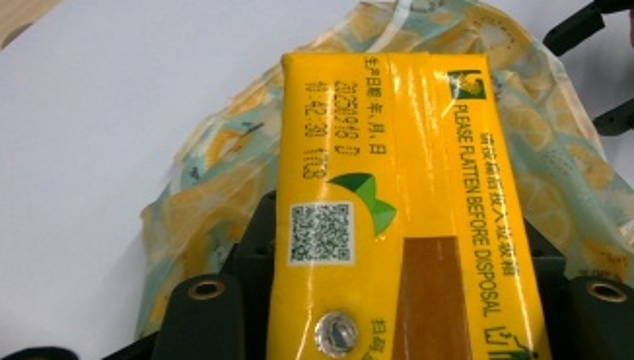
Of pixel x=216, y=166 and pixel x=541, y=252, which is a longer way from the camera?
=> Of pixel x=216, y=166 and pixel x=541, y=252, the camera is farther from pixel x=216, y=166.
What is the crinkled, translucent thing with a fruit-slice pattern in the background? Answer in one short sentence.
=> It is a thin plastic bag.
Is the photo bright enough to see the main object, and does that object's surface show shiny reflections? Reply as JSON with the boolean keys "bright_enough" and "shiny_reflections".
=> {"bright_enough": true, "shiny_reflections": true}
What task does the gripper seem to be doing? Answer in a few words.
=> Gripping a drink carton
